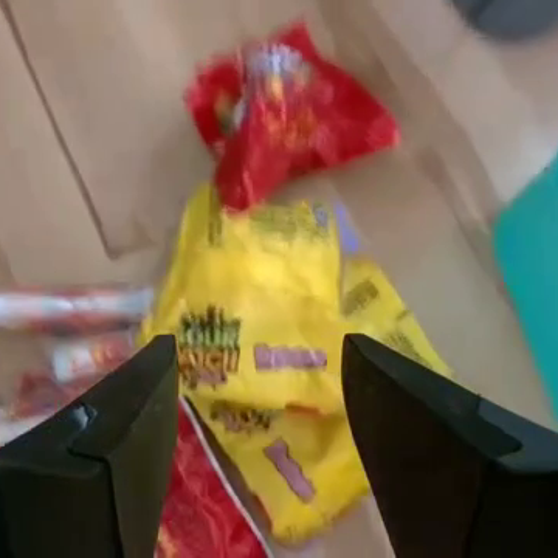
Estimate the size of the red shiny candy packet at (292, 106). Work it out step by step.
Actual size ≈ 6.1 cm
Edges: (206, 143), (353, 80)
Size in pixels = √((353 - 206)² + (143 - 80)²) = 160 px
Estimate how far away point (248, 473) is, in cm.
15.4
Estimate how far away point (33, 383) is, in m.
0.169
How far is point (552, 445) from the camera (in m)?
0.063
